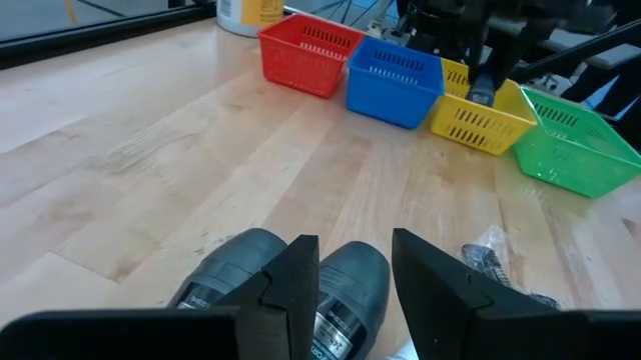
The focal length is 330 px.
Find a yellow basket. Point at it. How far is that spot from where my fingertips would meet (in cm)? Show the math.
Where the fingertips would meet: at (353, 240), depth: about 11.0 cm
Yellow basket: at (486, 128), depth: about 37.0 cm
Forward = object depth - fingertip depth = 37.0 - 11.0 = 26.0 cm
Right of the fingertips: about 17.7 cm
Down from the fingertips: about -8.3 cm
Total distance = sqrt(forward^2 + right^2 + down^2) = sqrt(26.0^2 + 17.7^2 + (-8.3)^2) = 32.5 cm
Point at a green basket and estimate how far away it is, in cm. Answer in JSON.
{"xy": [575, 154], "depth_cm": 32.6}
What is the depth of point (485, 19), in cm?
36.3
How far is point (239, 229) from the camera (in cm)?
22.5
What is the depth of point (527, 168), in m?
0.362
